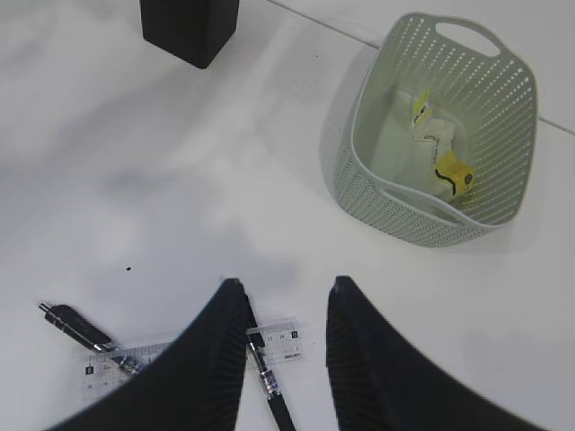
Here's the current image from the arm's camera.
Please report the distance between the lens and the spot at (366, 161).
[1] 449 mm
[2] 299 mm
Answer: 1
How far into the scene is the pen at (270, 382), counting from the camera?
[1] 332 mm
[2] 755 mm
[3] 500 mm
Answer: 1
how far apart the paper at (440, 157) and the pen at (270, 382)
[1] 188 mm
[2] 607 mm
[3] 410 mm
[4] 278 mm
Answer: 4
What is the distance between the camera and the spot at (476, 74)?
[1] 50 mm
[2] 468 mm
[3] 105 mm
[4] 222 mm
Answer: 2
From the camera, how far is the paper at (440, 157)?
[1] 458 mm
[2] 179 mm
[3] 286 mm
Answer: 1
